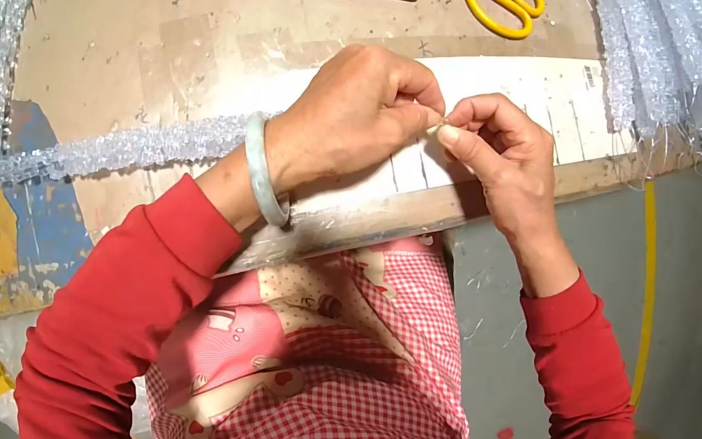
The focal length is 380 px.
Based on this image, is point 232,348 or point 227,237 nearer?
point 227,237

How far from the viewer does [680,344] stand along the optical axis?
1.40 meters

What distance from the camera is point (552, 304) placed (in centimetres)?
27.3

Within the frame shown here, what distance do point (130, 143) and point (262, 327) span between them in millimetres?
221

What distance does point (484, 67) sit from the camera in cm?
31.7

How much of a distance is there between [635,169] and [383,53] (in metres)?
0.36

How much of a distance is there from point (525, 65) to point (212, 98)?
0.29 metres

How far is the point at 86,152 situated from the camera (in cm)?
23.2

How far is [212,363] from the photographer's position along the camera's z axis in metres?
0.37

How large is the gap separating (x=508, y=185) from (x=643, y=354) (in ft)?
5.26

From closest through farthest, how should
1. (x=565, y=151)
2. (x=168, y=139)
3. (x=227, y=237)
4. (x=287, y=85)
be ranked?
(x=227, y=237) → (x=168, y=139) → (x=287, y=85) → (x=565, y=151)

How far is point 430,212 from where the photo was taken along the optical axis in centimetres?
31.3

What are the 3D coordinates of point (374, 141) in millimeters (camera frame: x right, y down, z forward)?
(13, -45, 212)

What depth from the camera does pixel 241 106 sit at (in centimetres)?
28.2

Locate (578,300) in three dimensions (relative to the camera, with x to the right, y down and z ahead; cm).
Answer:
(18.8, 6.6, 26.2)

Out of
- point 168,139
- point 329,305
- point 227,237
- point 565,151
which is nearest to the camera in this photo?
point 227,237

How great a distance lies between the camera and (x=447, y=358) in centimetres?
44.9

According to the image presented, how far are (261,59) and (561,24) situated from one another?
331 mm

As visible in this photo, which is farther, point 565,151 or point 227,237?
point 565,151

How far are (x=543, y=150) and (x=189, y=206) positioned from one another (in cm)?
23.5

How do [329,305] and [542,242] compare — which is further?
[329,305]

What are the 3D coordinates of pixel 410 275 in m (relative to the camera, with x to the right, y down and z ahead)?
(0.087, 0.080, 0.536)

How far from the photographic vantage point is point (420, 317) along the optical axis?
0.48m
